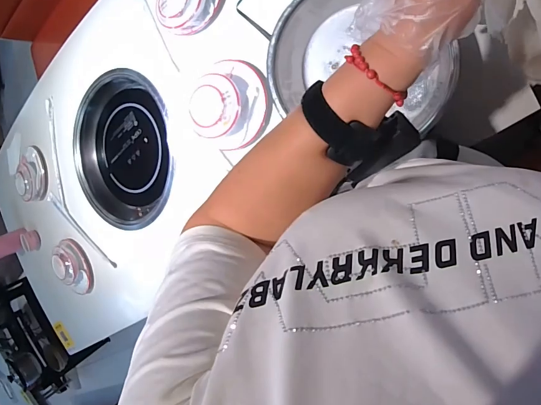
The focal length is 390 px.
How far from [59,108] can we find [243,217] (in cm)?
93.1

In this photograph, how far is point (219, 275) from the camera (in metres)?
0.263

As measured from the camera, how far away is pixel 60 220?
1041 mm

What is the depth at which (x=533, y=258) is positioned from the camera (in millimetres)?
152

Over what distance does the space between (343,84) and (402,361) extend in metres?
0.190

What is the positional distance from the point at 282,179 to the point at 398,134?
0.104 m

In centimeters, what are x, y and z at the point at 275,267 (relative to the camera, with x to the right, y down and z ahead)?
(0.2, 3.6, 21.1)

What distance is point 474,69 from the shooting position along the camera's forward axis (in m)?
0.528

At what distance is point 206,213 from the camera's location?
1.005 feet

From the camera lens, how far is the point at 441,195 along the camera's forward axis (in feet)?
0.644

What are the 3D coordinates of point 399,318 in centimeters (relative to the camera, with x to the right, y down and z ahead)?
(5.5, 5.3, 16.0)

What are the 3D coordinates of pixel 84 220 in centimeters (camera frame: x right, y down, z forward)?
(-53.1, 5.6, 99.1)

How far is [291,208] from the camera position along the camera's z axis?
11.47 inches

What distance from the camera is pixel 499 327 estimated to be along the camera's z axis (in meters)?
0.140

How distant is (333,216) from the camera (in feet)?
0.709
